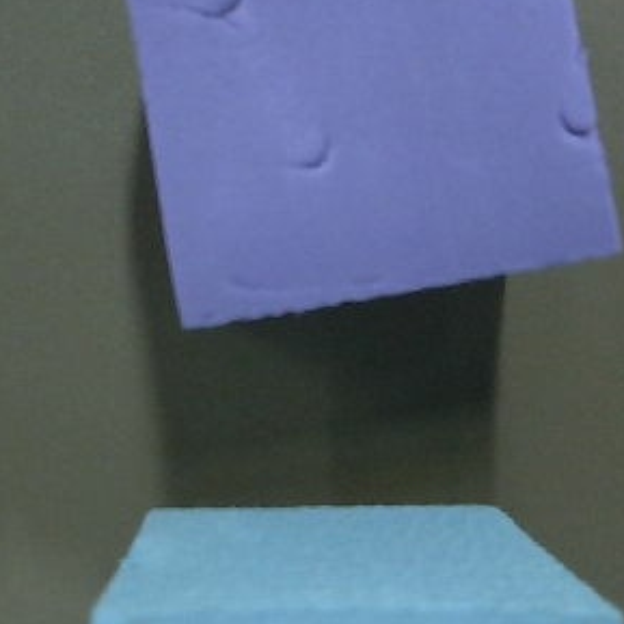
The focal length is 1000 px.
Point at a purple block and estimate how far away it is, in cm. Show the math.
Position in the image: (370, 100)
Edges: (147, 116), (581, 44)
Apparent span = √((581 - 147)² + (116 - 44)²) = 440 px
Real span ≈ 6.0 cm
Distance = focal length · real span / apparent span = 1000 · 6.0 / 440 = 13.6 cm
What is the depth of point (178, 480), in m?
0.19
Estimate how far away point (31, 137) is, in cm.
19.6
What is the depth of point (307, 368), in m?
0.20
